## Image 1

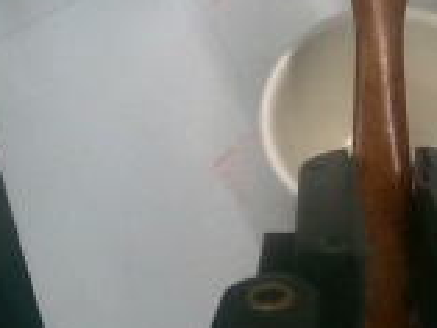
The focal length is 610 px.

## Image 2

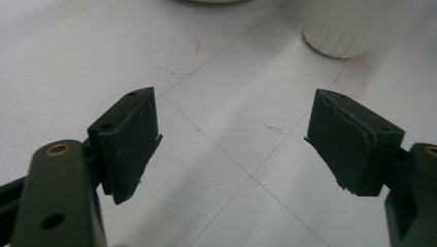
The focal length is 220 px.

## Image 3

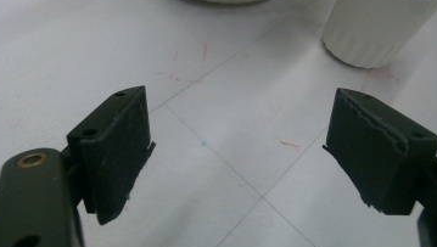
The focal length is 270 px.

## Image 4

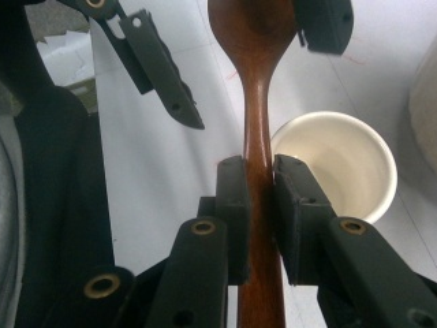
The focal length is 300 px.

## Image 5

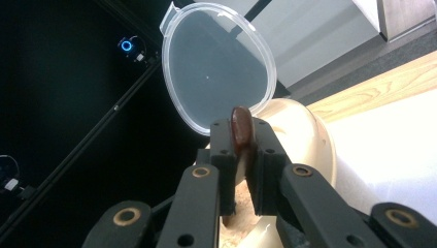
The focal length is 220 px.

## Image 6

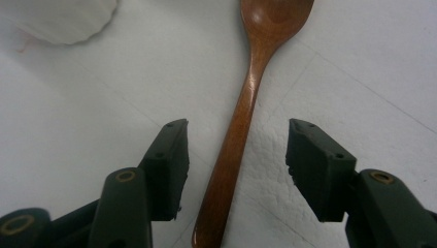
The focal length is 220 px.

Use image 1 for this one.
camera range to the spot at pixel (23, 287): 34.3 centimeters
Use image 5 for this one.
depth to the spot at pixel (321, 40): 165.2 centimeters
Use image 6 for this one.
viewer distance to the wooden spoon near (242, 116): 12.6 centimeters
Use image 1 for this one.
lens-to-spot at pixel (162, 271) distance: 23.2 centimeters
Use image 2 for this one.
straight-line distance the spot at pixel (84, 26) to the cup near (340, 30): 22.8 centimeters
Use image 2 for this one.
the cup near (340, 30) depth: 17.9 centimeters
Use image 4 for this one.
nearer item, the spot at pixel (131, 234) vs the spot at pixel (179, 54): The spot at pixel (131, 234)
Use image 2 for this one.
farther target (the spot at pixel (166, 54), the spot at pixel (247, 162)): The spot at pixel (166, 54)
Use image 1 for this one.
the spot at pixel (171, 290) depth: 22.8 centimeters
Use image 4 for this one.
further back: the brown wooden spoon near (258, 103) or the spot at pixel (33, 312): The spot at pixel (33, 312)
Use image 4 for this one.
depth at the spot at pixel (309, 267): 7.3 centimeters
